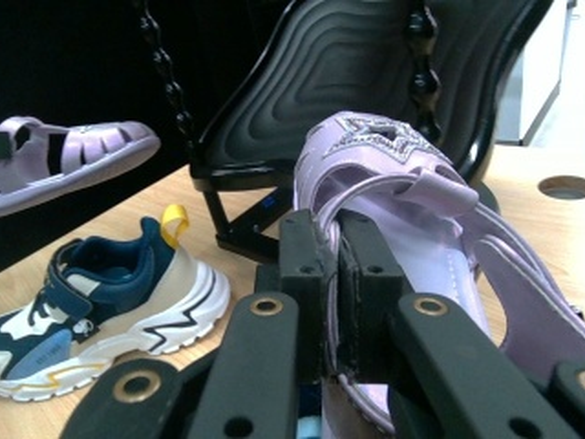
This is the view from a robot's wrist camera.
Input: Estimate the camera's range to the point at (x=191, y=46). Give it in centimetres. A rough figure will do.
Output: roughly 135 cm
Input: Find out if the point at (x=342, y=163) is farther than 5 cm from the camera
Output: yes
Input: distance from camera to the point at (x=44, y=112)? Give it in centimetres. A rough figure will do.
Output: roughly 107 cm
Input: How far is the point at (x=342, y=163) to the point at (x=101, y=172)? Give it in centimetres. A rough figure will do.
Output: roughly 28 cm
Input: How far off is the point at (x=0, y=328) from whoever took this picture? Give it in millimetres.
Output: roughly 328 mm
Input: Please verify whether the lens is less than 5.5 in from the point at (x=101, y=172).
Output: no
